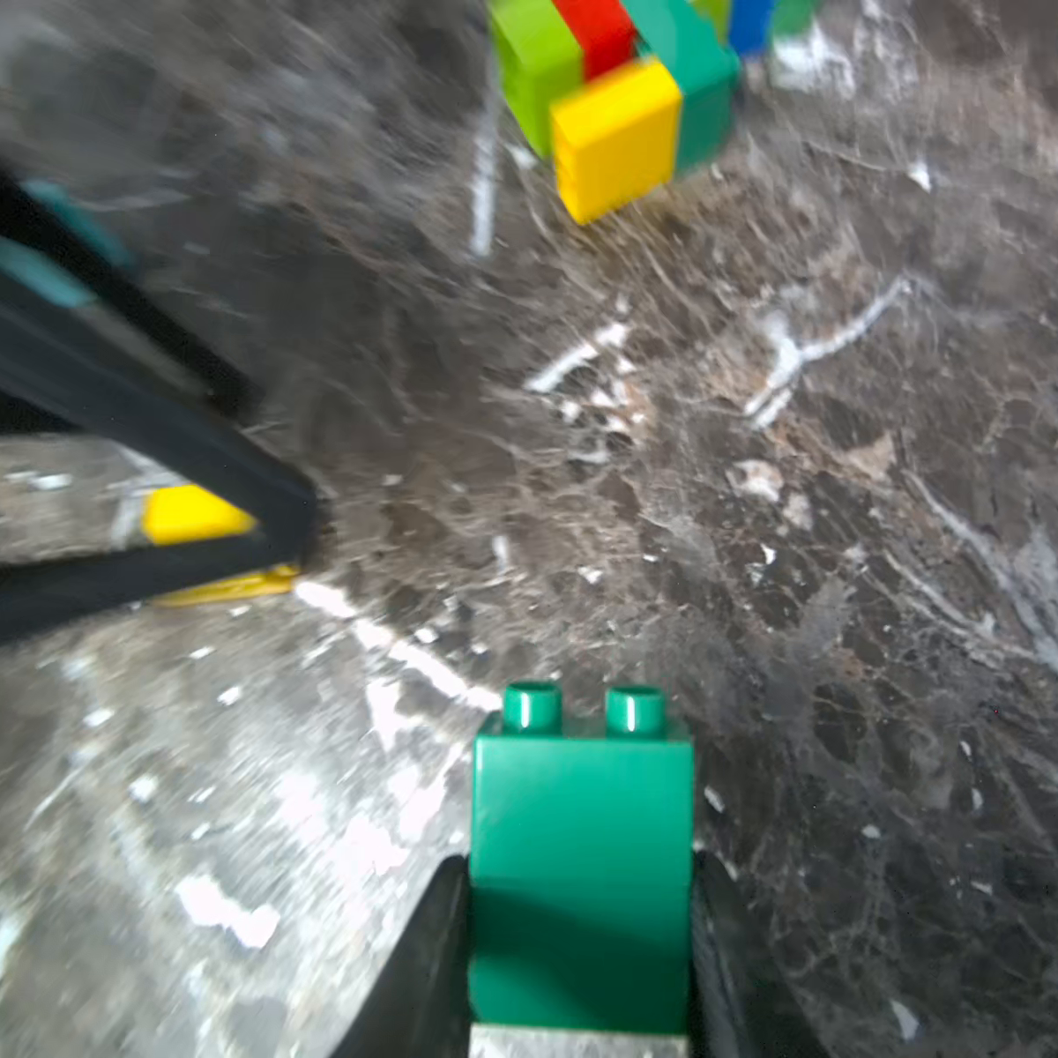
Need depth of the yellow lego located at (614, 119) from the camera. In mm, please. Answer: 184
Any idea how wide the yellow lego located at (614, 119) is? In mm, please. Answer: 43
